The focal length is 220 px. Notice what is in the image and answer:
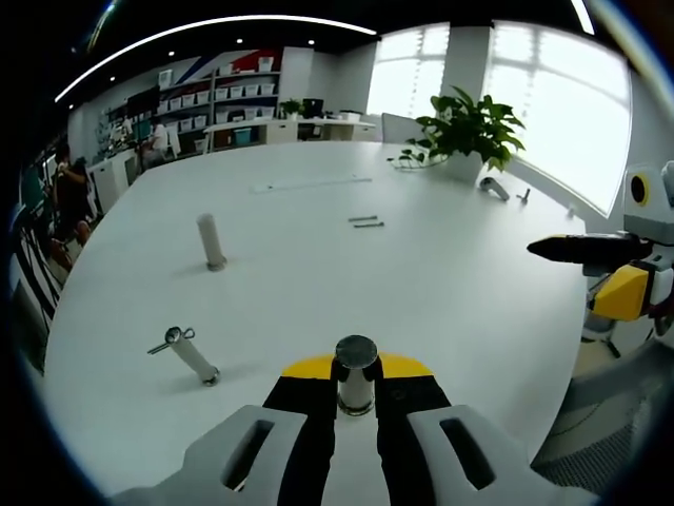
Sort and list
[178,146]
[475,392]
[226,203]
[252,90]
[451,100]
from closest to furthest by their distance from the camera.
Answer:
[475,392], [226,203], [451,100], [178,146], [252,90]

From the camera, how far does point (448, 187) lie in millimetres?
612

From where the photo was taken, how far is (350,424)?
12.7 centimetres

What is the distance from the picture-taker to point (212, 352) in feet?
0.50

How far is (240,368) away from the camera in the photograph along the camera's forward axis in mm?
148

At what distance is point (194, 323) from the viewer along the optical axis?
0.555 ft

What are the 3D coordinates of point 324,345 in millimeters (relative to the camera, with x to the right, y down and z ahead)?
(-24, 74, 179)

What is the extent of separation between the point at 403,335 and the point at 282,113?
138.08 inches

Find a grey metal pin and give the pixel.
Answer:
(356, 374)

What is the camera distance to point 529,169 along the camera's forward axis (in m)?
1.58

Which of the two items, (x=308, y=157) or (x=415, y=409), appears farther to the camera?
(x=308, y=157)

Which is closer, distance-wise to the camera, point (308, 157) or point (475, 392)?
point (475, 392)

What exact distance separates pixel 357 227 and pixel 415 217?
0.13m

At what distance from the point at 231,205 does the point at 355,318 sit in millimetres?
316

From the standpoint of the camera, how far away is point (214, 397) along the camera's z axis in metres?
0.12

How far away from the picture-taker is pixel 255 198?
38.9 centimetres

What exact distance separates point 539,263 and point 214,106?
208.99 inches

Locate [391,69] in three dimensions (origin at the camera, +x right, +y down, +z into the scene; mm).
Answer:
(668, -3266, 2791)
